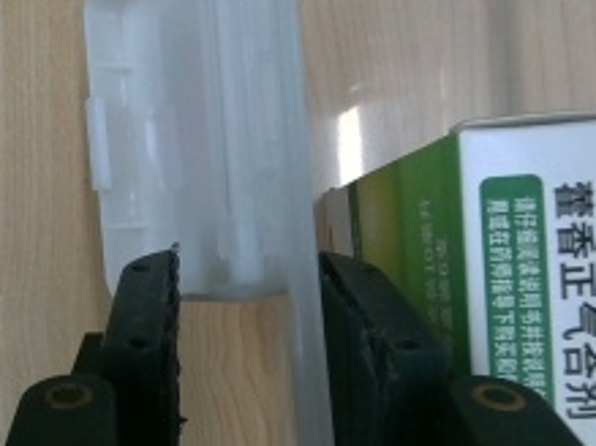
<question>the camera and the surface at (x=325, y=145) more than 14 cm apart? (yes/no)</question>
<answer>Yes.</answer>
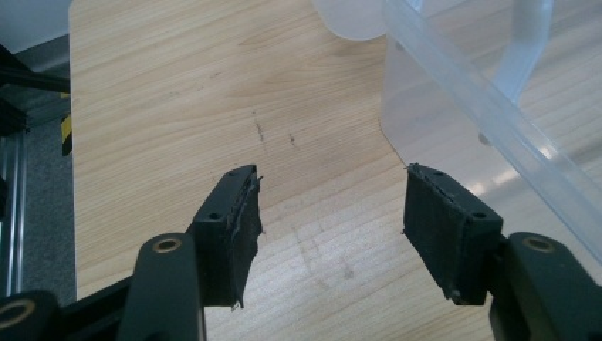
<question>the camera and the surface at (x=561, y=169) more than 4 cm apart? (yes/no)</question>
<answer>Yes.</answer>
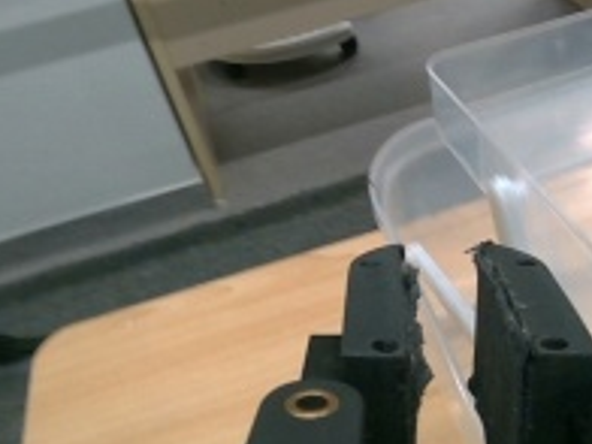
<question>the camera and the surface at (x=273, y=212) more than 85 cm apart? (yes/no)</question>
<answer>Yes.</answer>
